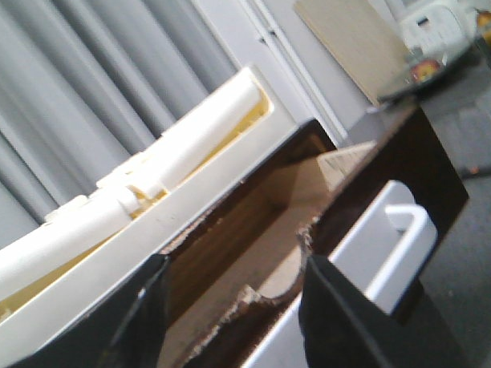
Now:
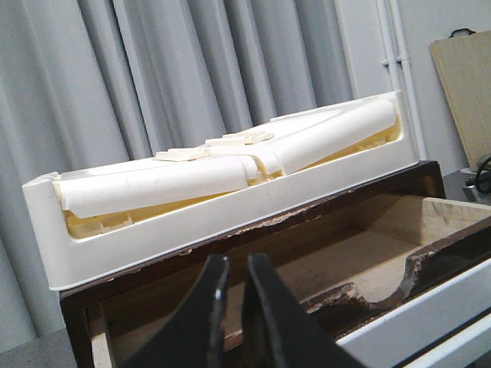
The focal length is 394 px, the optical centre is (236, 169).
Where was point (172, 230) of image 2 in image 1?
[61, 304]
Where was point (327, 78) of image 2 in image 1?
[214, 70]
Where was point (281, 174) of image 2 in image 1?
[165, 192]
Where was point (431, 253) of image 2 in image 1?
[316, 220]
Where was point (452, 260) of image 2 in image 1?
[341, 217]
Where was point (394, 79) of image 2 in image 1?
[274, 50]
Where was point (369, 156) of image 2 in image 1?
[249, 139]
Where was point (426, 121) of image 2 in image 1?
[319, 77]
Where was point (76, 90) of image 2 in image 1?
out of view
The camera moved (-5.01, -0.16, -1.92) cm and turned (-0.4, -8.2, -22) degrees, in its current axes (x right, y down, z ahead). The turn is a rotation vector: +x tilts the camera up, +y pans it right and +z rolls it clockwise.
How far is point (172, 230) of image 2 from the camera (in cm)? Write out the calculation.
Same point in image 1: (61, 304)
Lens distortion: small
With the camera's turn undone = (61, 304) rotated by (0.4, 8.2, 22) degrees = (90, 233)
Shift in x = 90 − 172 = -82 px
Pixels from centre = 90 − 236 = -146 px
Depth = (focal length × move right − pixels from centre × move ahead) ÷ shift = (394 × (-5.01) − (-146) × (-1.92)) ÷ (-82) = (-1973.94 − 280.32) ÷ (-82) = -2254.26 ÷ (-82) = 27.5 cm
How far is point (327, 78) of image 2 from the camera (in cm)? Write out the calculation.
Same point in image 1: (214, 70)
Lens distortion: small
With the camera's turn undone = (214, 70) rotated by (0.4, 8.2, 22) degrees = (309, 76)
Shift in x = 309 − 327 = -18 px
Pixels from centre = 309 − 236 = 73 px
Depth = (focal length × move right − pixels from centre × move ahead) ÷ shift = (394 × (-5.01) − 73 × (-1.92)) ÷ (-18) = (-1973.94 − (-140.16)) ÷ (-18) = -1833.78 ÷ (-18) = 101.9 cm
